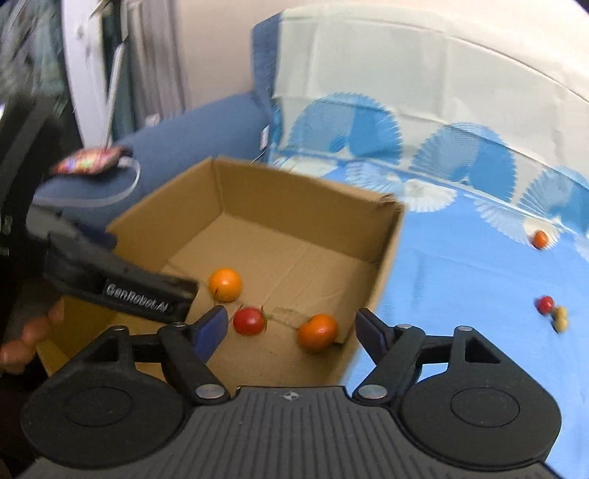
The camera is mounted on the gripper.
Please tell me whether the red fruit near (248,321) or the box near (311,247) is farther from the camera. box
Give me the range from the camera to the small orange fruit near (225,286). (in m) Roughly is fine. 0.30
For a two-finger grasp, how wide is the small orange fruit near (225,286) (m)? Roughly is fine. 0.04
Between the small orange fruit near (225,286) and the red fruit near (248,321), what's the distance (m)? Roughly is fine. 0.05
